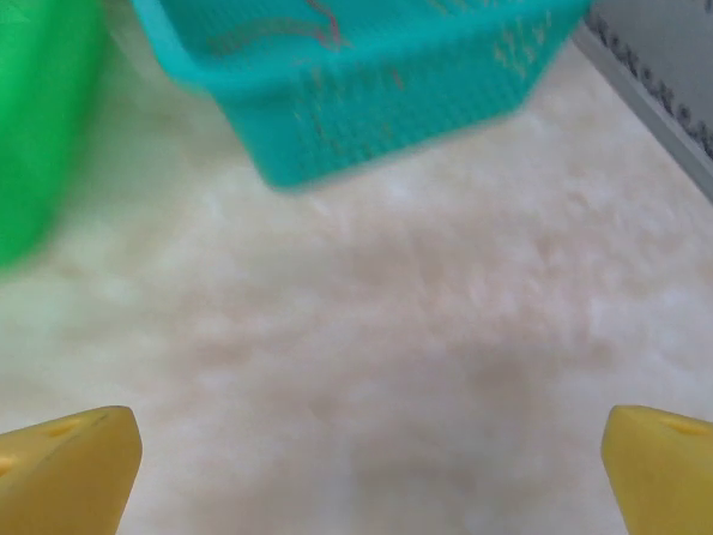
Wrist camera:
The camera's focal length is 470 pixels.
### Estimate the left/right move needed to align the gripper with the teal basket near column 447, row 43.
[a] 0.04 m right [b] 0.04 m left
[a] 0.04 m right

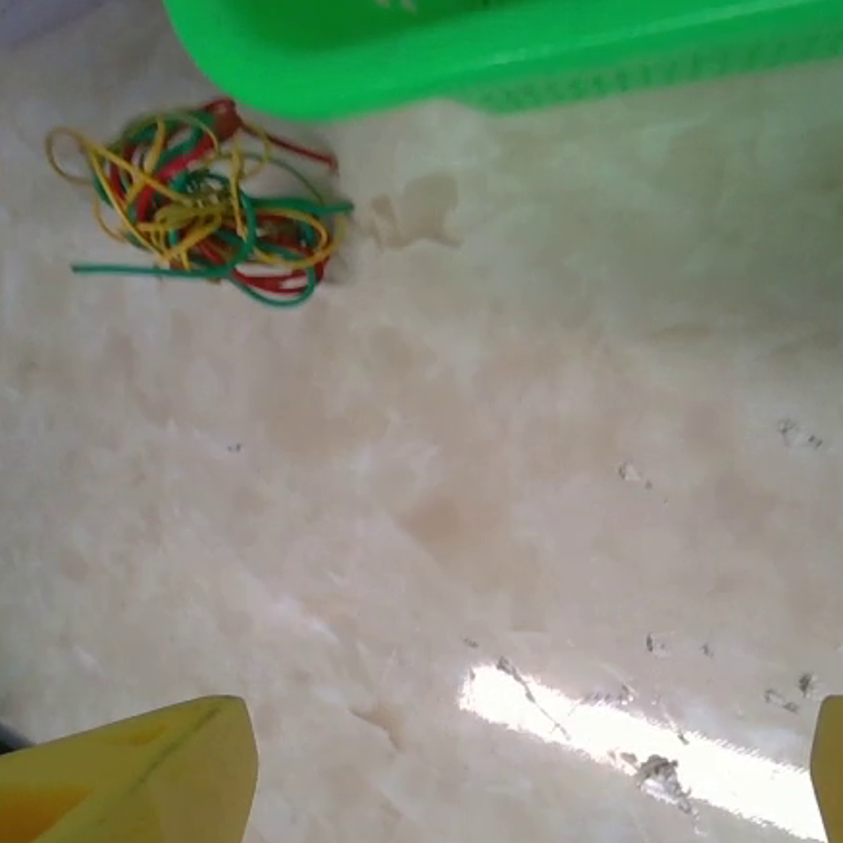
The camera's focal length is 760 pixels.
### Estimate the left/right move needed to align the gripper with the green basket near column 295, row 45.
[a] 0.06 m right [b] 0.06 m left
[b] 0.06 m left

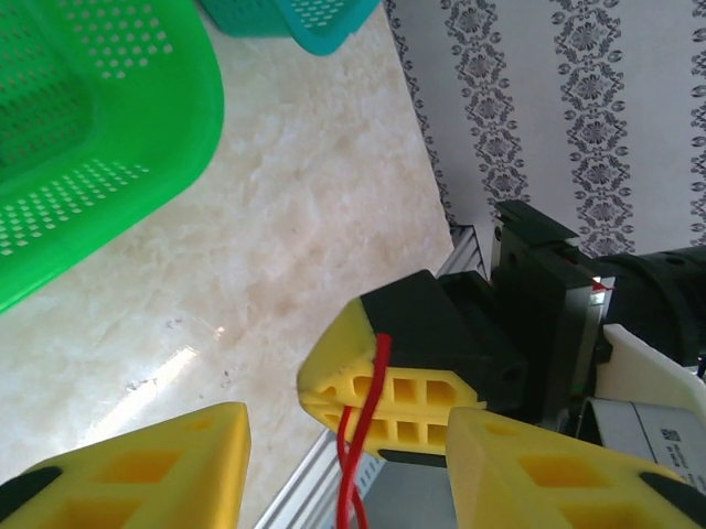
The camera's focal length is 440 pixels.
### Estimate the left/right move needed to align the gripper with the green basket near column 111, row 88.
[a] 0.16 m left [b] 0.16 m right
[a] 0.16 m left

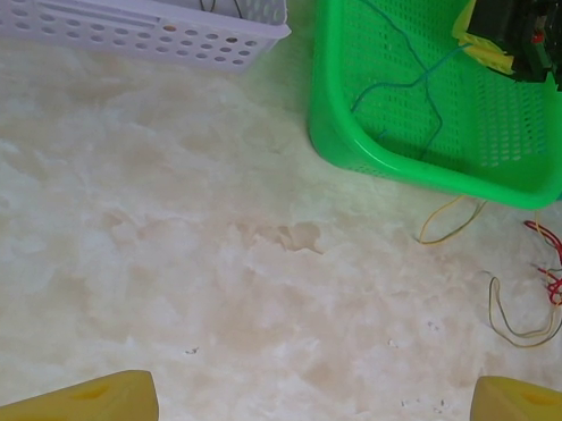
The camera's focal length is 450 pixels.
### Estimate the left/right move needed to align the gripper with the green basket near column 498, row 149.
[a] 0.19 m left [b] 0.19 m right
[b] 0.19 m right

